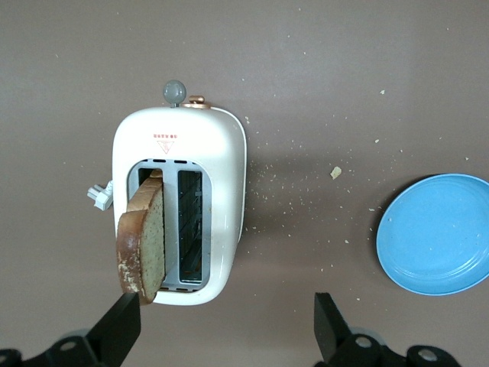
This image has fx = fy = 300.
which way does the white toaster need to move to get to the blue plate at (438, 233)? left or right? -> right
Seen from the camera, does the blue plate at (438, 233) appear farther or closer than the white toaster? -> farther
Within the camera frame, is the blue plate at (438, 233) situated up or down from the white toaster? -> down
